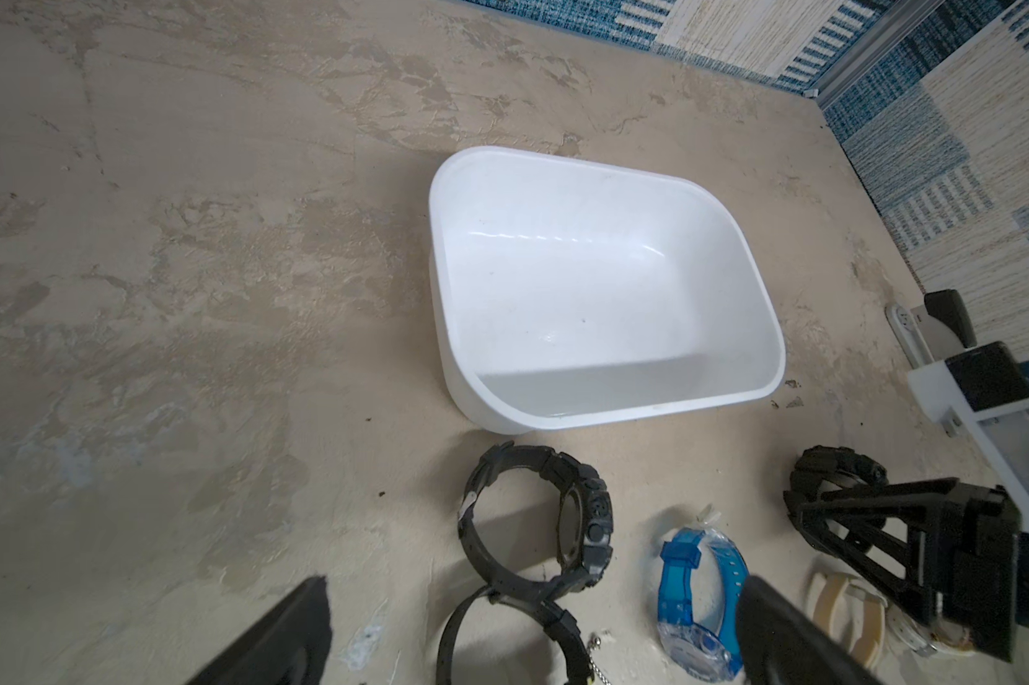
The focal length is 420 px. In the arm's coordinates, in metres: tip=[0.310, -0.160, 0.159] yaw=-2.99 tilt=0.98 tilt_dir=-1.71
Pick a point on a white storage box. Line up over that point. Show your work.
White storage box: at (602, 303)
Where the gripper would land: (428, 582)
Offset right in the image ≈ 0.111 m
Offset up in the image ≈ 0.179 m
Image right, in the arm's axes = (cos(yaw), sin(yaw)) = (cos(-2.99), sin(-2.99)) = (-0.989, -0.151)
Image up, in the arm's axes = (-sin(yaw), cos(yaw)) = (0.151, -0.989)
Move = offset right · image right + offset up · image up = 0.111 · (-0.989, -0.151) + 0.179 · (0.151, -0.989) = (-0.083, -0.194) m
Target = tip + move = (0.310, -0.160) + (-0.083, -0.194) = (0.227, -0.354) m
Distance to move = √((-0.083)² + (-0.194)²) = 0.211 m
Lined up before the move (within 0.02 m)? 0.211 ≥ 0.02, so no
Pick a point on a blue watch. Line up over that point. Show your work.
Blue watch: at (706, 651)
Where the gripper would land: (428, 582)
Offset right in the image ≈ 0.146 m
Offset up in the image ≈ -0.032 m
Image right, in the arm's axes = (cos(yaw), sin(yaw)) = (cos(-2.99), sin(-2.99)) = (-0.989, -0.151)
Image up, in the arm's axes = (-sin(yaw), cos(yaw)) = (0.151, -0.989)
Move = offset right · image right + offset up · image up = 0.146 · (-0.989, -0.151) + (-0.032) · (0.151, -0.989) = (-0.149, 0.010) m
Target = tip + move = (0.310, -0.160) + (-0.149, 0.010) = (0.161, -0.150) m
Distance to move = √((-0.149)² + 0.010²) = 0.149 m
Lined up before the move (within 0.02 m)? 0.149 ≥ 0.02, so no
